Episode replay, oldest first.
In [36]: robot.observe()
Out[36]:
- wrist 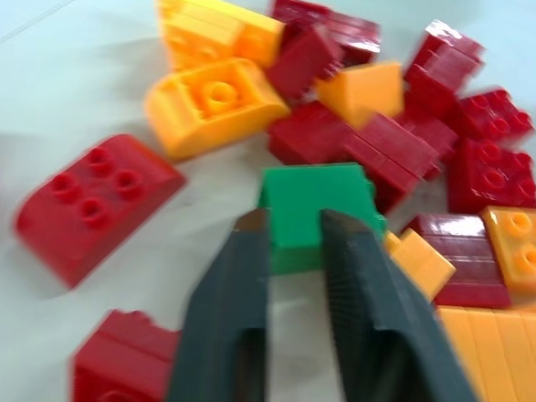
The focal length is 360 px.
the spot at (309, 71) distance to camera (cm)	15.4
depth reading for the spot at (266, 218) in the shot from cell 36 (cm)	9.1
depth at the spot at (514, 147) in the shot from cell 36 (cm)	17.1
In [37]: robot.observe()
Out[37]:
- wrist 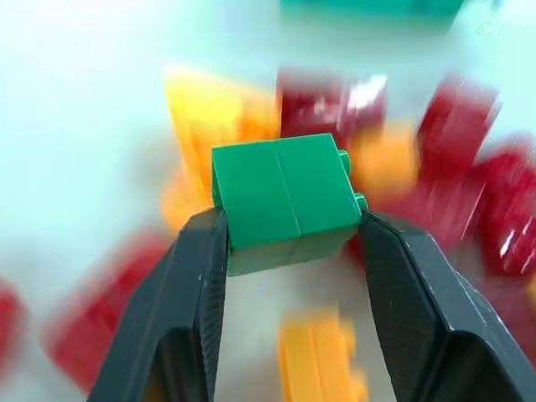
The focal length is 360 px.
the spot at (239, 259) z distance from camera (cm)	10.1
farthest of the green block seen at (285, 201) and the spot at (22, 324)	spot at (22, 324)
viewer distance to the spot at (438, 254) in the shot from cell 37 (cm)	7.1
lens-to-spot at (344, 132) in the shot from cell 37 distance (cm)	15.6
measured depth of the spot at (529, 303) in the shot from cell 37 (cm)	13.0
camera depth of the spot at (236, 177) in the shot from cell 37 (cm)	10.1
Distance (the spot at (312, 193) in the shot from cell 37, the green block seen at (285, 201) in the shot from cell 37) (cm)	0.8
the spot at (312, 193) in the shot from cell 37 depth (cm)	10.1
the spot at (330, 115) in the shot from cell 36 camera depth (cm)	15.9
